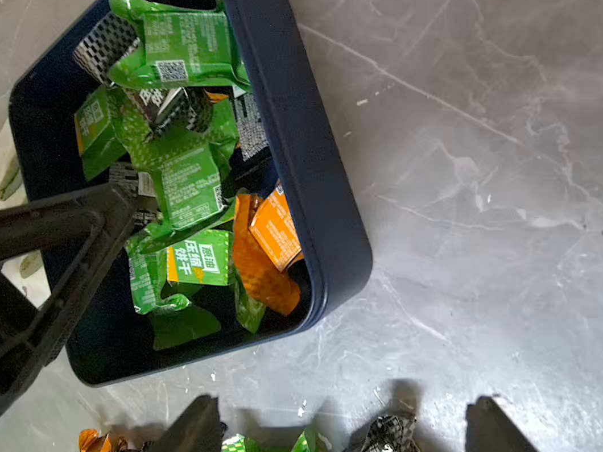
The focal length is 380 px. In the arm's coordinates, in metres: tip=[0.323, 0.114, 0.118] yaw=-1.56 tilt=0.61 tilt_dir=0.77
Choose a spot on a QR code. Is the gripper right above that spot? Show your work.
QR code: at (171, 69)
Where the gripper would land: (428, 296)
Offset right in the picture: about -0.122 m
Offset up in the picture: about 0.108 m
Picture right, in the arm's axes = (cos(yaw), sin(yaw)) = (cos(-1.56), sin(-1.56)) = (0.011, -1.000)
Picture up, in the arm's axes = (-sin(yaw), cos(yaw)) = (1.000, 0.011)
Move = offset right * picture right + offset up * picture up = -0.122 * (0.011, -1.000) + 0.108 * (1.000, 0.011) = (0.107, 0.123) m
Goal = tip + move = (0.323, 0.114) + (0.107, 0.123) = (0.430, 0.237) m
Distance to move = sqrt(0.107^2 + 0.123^2) = 0.163 m
Lined up (within 0.02 m)? 0.163 >= 0.02, so no
